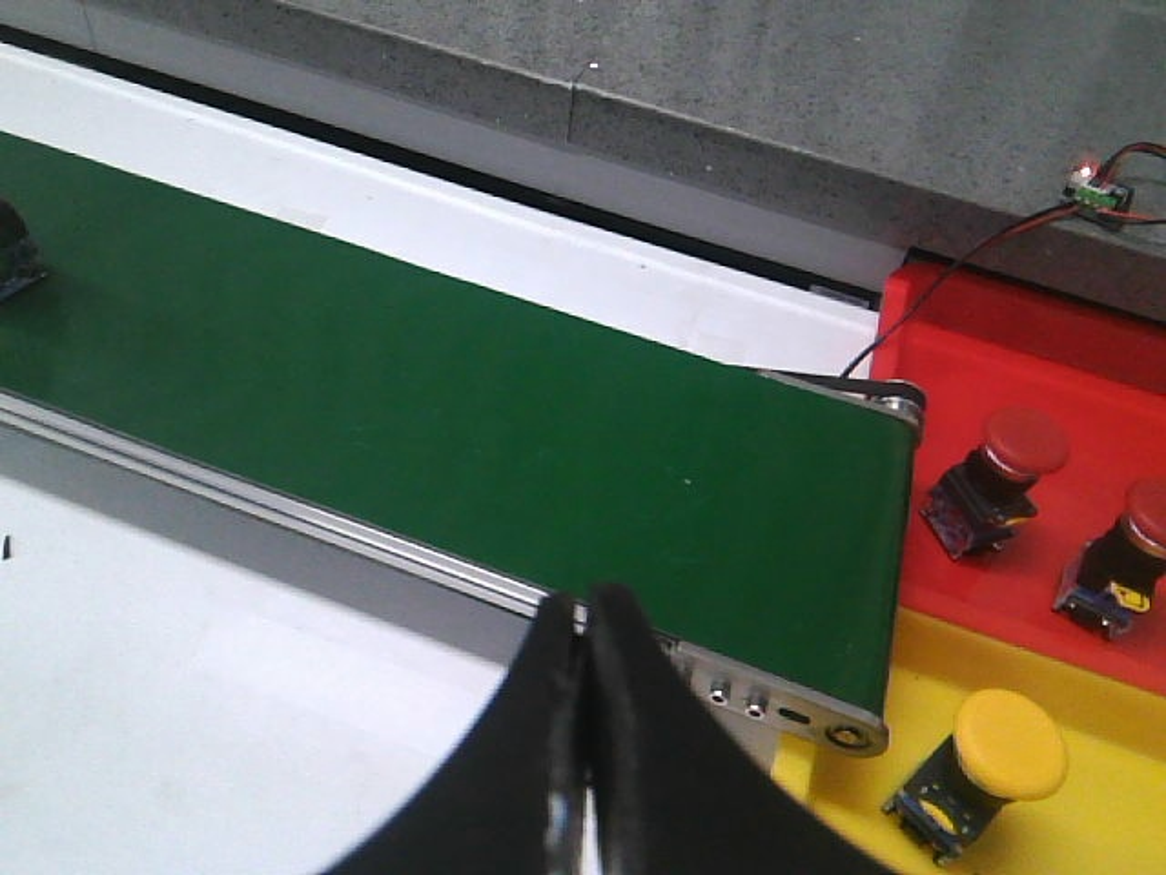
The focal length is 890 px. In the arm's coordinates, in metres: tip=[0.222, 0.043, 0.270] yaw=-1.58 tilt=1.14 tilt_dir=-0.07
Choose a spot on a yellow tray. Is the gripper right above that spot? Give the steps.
Yellow tray: pixel (1114, 720)
Going straight down, the gripper lands: below the image
Error right in the image ~ 0.251 m
Error up in the image ~ 0.118 m
Image right, in the arm's axes = (cos(yaw), sin(yaw)) = (cos(-1.58), sin(-1.58)) = (-0.009, -1.000)
Image up, in the arm's axes = (-sin(yaw), cos(yaw)) = (1.000, -0.009)
Move = error right * image right + error up * image up = 0.251 * (-0.009, -1.000) + 0.118 * (1.000, -0.009) = (0.116, -0.252) m
Target = tip + move = (0.222, 0.043) + (0.116, -0.252) = (0.338, -0.209) m
Distance to move = sqrt(0.116**2 + (-0.252)**2) = 0.277 m
Lined up (within 0.02 m)? 0.277 >= 0.02, so no
